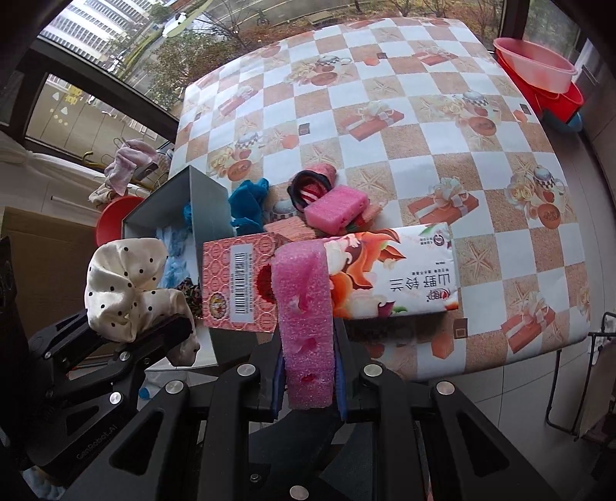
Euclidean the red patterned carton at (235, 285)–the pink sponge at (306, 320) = 5in
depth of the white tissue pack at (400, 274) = 9in
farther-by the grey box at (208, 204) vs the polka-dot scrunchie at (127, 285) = 9in
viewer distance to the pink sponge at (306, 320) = 3in
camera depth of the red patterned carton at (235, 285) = 7in
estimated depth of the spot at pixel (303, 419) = 16in
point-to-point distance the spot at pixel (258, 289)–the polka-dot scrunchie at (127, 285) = 4in
